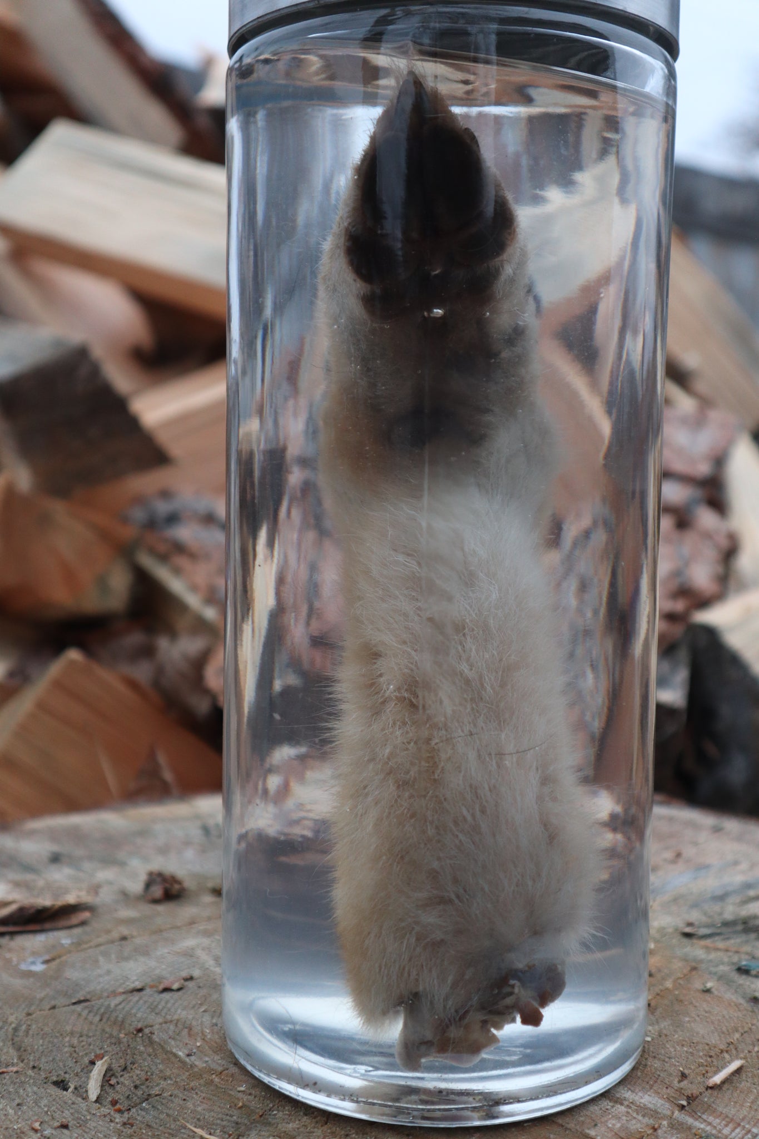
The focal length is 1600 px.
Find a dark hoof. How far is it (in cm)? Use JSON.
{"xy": [423, 201], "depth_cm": 27.8}
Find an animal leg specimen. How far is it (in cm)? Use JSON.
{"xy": [443, 599], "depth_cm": 29.2}
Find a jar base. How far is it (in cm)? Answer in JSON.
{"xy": [439, 1098], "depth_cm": 29.2}
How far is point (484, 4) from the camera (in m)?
0.29
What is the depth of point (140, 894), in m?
0.40
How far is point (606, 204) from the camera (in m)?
0.31
